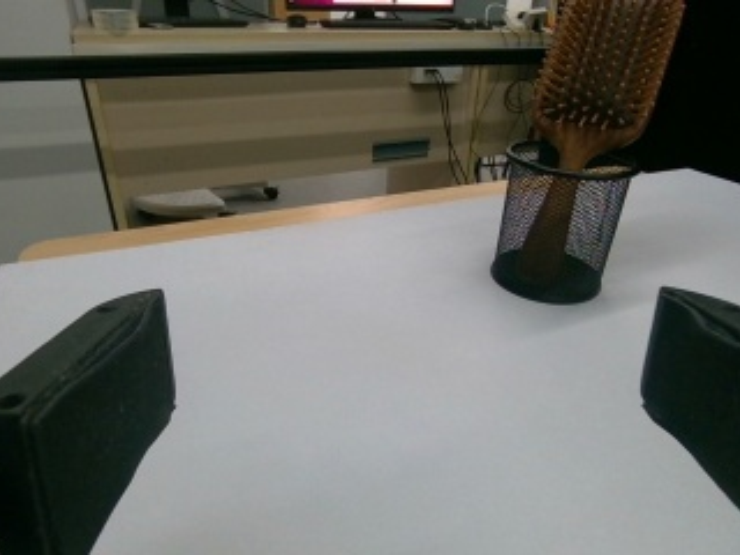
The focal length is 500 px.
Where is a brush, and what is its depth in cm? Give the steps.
Position in the image: (597, 84)
Edge pixels: (532, 118), (619, 147)
Span in the image = sqrt((619 - 532)**2 + (147 - 118)**2) = 92 px
Physical span ~ 6.5 cm
Depth = focal length * physical span / span in the image = 500 * 6.5 / 92 = 35.3 cm
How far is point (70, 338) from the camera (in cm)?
7.3
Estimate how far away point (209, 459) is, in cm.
23.5
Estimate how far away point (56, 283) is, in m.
0.378
